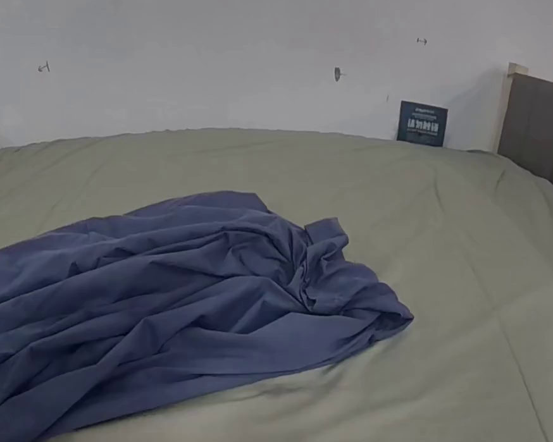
the spot at (x=369, y=41) rearward offset from the spot at (x=246, y=435) (millimeters): 859
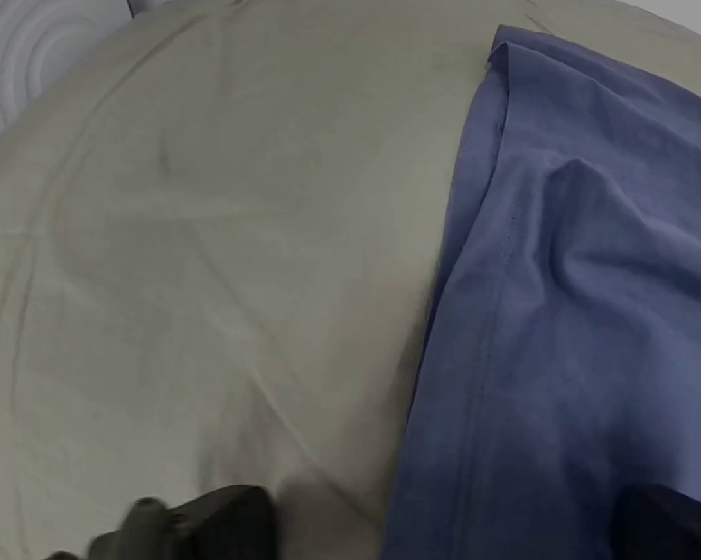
the spot at (x=412, y=2) rearward offset from the spot at (x=436, y=116) (millimeters): 196
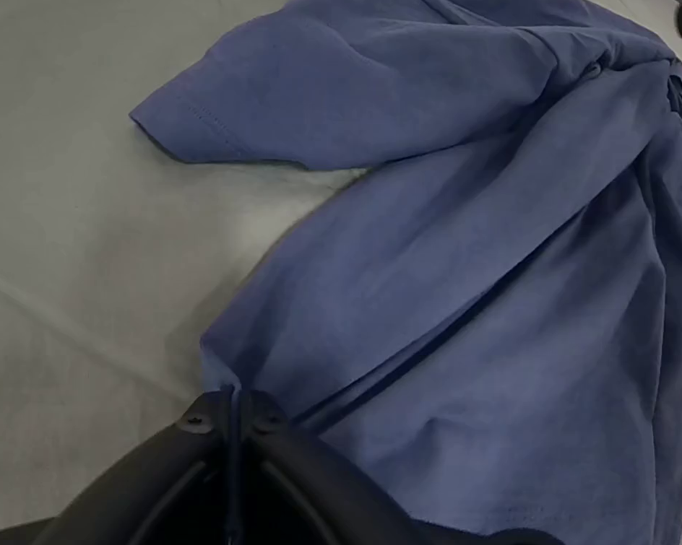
the spot at (x=35, y=8) rearward offset from the spot at (x=88, y=136) (millimeters): 22
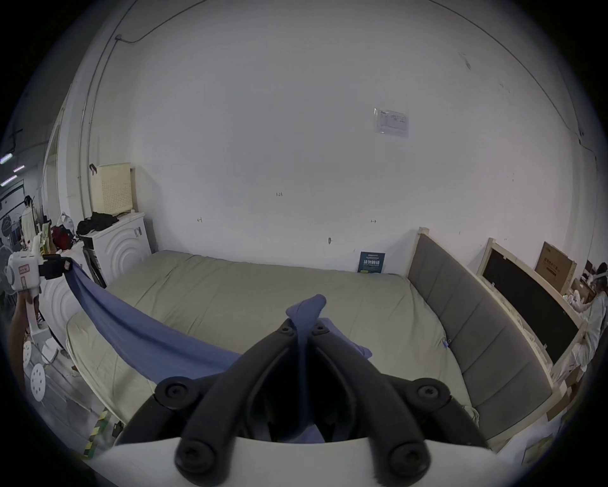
the spot at (x=434, y=159) rearward offset from the spot at (x=349, y=331) (millimeters): 196
